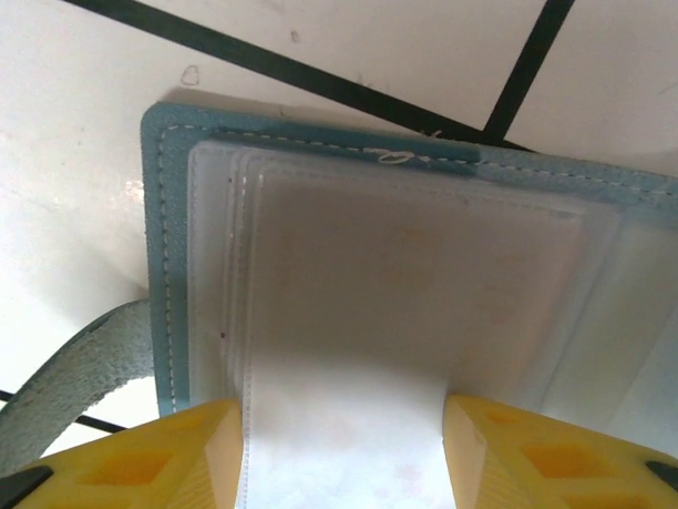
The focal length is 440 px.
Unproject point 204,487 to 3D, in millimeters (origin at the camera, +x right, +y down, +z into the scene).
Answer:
(-22, 37, 69)

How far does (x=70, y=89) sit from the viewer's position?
7.6 centimetres

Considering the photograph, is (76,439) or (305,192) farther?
(76,439)

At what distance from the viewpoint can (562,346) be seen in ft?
0.286

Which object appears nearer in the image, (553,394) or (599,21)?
(599,21)

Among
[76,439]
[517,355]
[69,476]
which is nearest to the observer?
[69,476]

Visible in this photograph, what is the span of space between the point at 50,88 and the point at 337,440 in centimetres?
9.0

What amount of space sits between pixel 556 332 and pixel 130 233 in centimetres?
8.7

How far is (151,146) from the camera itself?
7.6 cm

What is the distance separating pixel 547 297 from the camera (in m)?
0.082

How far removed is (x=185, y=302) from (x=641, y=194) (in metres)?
0.086

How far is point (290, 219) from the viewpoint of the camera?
3.08 inches

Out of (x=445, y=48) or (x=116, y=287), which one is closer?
(x=445, y=48)

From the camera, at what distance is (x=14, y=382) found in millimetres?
110

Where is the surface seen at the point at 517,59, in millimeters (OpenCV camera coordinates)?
(28, -31, 70)

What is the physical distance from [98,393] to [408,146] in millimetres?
81

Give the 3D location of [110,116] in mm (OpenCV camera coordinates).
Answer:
(-41, -25, 78)

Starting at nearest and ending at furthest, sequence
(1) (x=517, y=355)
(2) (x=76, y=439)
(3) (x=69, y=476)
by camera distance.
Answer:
1. (3) (x=69, y=476)
2. (1) (x=517, y=355)
3. (2) (x=76, y=439)

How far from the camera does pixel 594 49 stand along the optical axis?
0.224ft

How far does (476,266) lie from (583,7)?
43mm

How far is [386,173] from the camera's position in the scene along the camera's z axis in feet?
0.247

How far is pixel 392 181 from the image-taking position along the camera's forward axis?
75mm

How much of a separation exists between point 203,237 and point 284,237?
0.015 meters
